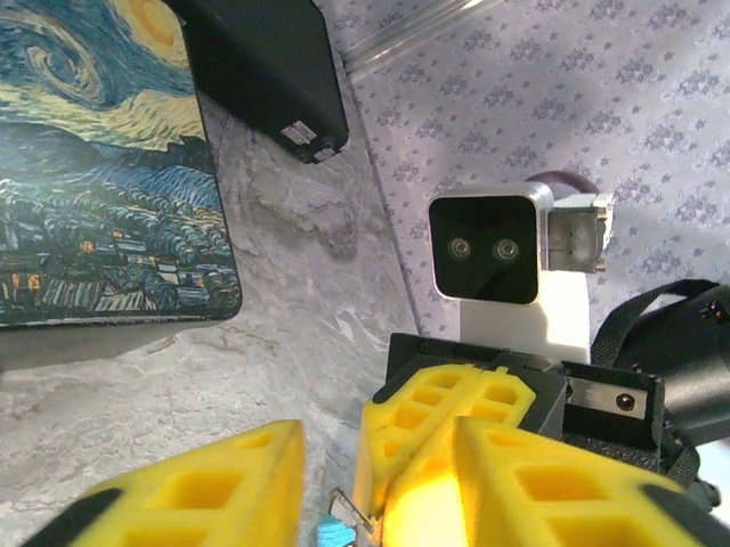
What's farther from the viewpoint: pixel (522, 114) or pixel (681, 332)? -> pixel (522, 114)
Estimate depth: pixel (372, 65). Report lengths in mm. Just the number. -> 812
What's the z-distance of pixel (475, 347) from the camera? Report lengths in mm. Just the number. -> 160
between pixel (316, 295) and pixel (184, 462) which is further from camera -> pixel (316, 295)
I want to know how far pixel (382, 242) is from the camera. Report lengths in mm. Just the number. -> 652
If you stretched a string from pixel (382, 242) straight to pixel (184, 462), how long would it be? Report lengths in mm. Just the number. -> 588
